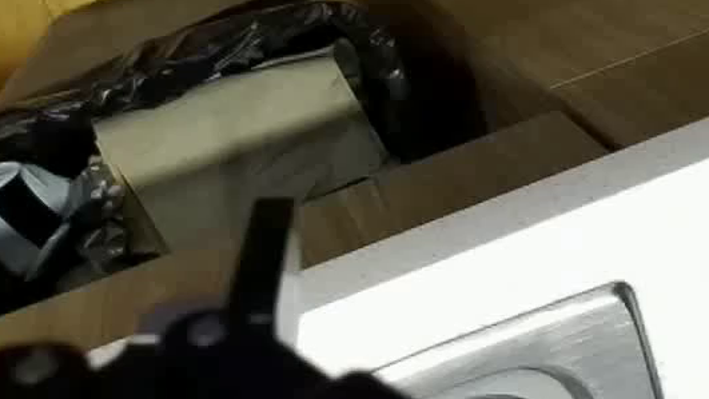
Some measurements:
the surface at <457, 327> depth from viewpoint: 446 mm
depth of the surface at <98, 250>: 851 mm
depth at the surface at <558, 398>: 476 mm
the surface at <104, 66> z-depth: 776 mm
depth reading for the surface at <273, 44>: 757 mm
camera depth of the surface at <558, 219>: 435 mm
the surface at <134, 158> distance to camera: 806 mm
